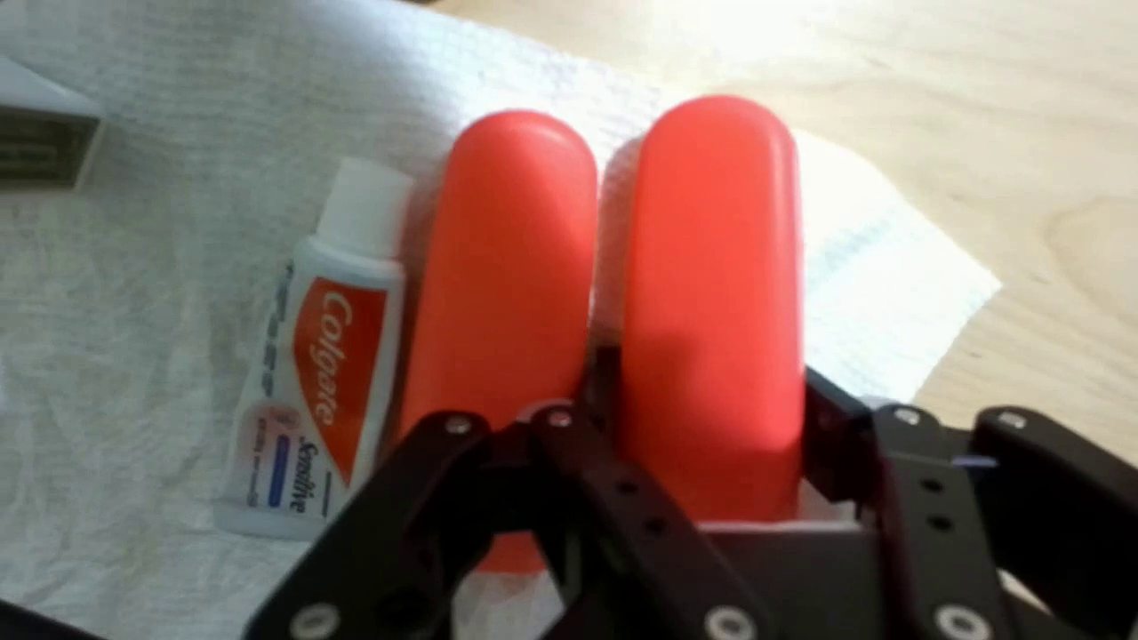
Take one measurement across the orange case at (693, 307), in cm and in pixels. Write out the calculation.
Real span ≈ 3.8 cm
Edges: (625, 306), (801, 310)
Span in pixels = sqrt((801 - 625)^2 + (310 - 306)^2) = 176 px
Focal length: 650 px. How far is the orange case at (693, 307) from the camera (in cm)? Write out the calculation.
Distance = focal length * real span / span in pixels = 650 * 3.8 / 176 = 14.0 cm
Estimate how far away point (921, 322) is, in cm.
18.1
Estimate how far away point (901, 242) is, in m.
0.175
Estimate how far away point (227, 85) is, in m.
0.155
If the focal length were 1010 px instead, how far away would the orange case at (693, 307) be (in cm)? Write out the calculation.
Distance = focal length * real span / span in pixels = 1010 * 3.8 / 176 = 21.8 cm
